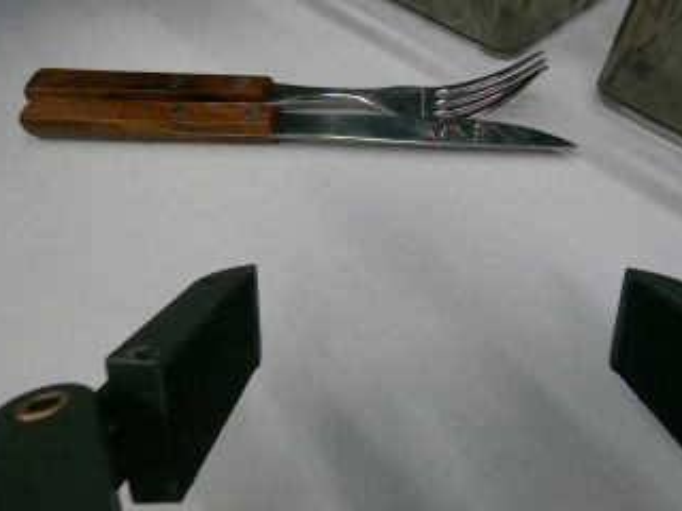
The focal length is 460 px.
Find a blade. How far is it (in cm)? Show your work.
Pixel: (457, 133)
Endpoints: (278, 125), (563, 138)
Span in pixels = √((563 − 278)² + (138 − 125)²) = 285 px
Actual span ≈ 10.2 cm
Depth = focal length × actual span ÷ span in pixels = 460 × 10.2 ÷ 285 = 16.5 cm
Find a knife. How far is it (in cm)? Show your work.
Pixel: (56, 118)
Endpoints: (20, 117), (537, 130)
Span in pixels = √((537 − 20)² + (130 − 117)²) = 517 px
Actual span ≈ 19.0 cm
Depth = focal length × actual span ÷ span in pixels = 460 × 19.0 ÷ 517 = 16.9 cm
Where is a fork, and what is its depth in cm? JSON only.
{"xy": [469, 99], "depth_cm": 17.8}
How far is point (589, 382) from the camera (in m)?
0.118
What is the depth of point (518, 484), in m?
0.105
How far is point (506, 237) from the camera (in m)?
0.145
